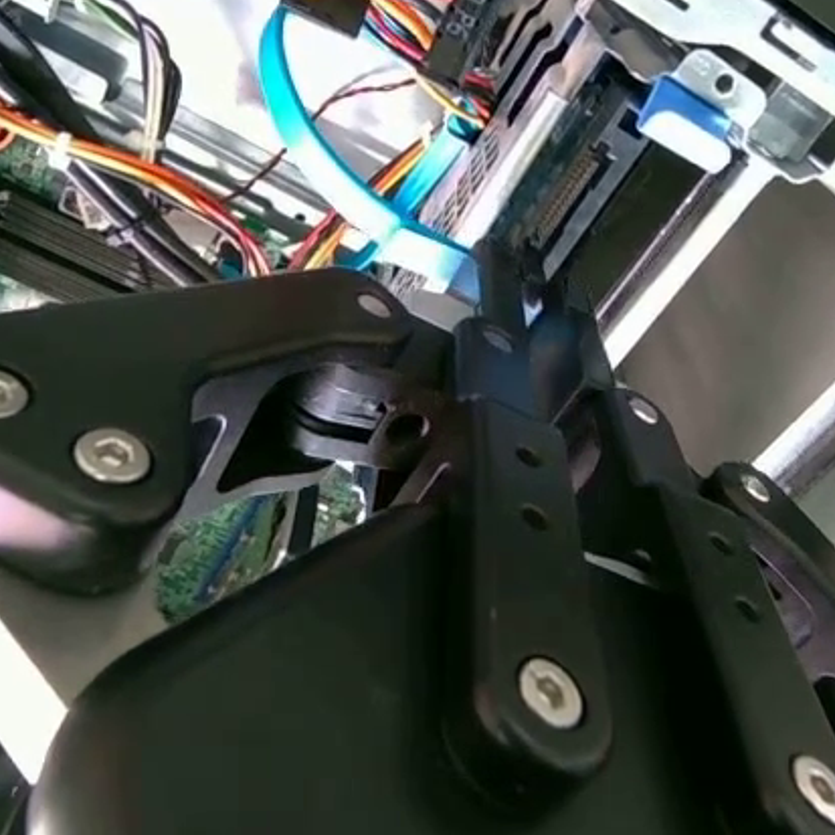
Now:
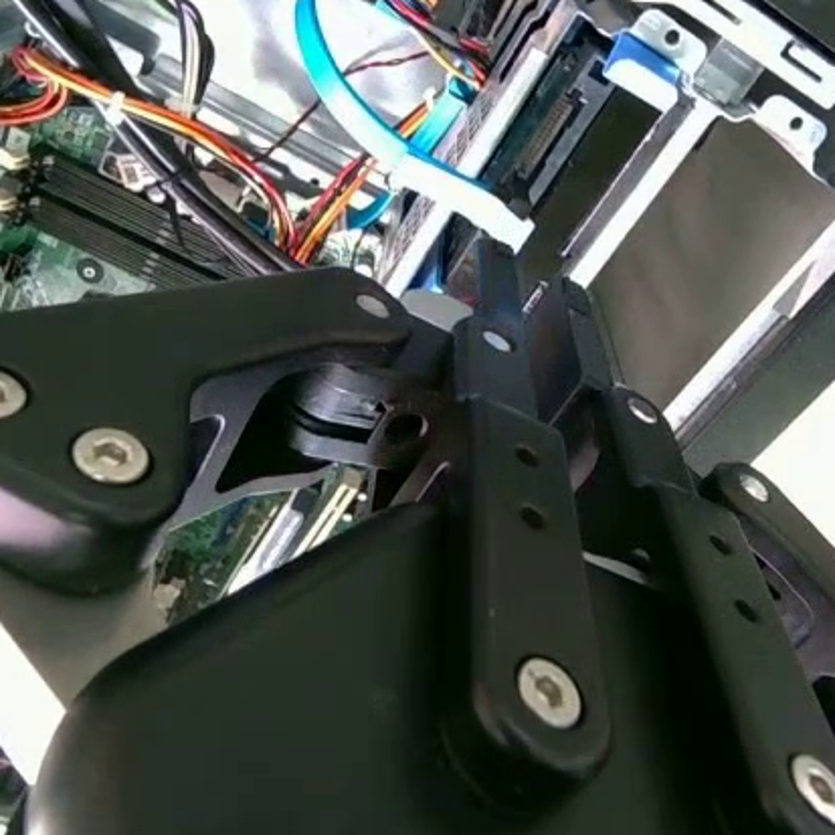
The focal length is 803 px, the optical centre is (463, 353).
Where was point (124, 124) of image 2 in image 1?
[73, 166]
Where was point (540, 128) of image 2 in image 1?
[558, 186]
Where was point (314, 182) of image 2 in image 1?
[300, 219]
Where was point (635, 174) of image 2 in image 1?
[673, 243]
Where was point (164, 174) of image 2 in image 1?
[124, 221]
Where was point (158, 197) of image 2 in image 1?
[119, 243]
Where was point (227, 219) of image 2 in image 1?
[196, 268]
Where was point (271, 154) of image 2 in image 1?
[252, 187]
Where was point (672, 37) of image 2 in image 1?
[724, 83]
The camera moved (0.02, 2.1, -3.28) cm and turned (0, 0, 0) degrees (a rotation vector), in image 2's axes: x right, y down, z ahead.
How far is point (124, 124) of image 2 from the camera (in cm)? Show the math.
Same point in image 1: (73, 166)
Lens distortion: small
Without the rotation = (73, 166) rotated by (0, 0, 0) degrees = (73, 166)
Shift in x = 73 - 124 = -51 px
Pixels from centre = 73 - 463 = -390 px
Depth = (focal length * move right - pixels from centre * move ahead) / shift = (803 * 0.02 - (-390) * (-3.28)) / (-51) = (16.06 - 1279.2) / (-51) = -1263.14 / (-51) = 24.8 cm
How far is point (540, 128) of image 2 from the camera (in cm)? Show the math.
Same point in image 1: (558, 186)
Lens distortion: small
Without the rotation = (558, 186) rotated by (0, 0, 0) degrees = (558, 186)
Shift in y = 186 - 128 = 58 px
Pixels from centre = 186 - 353 = -167 px
Depth = (focal length * move down - pixels from centre * move ahead) / shift = (803 * 2.1 - (-167) * (-3.28)) / 58 = (1686.3 - 547.76) / 58 = 1138.54 / 58 = 19.6 cm
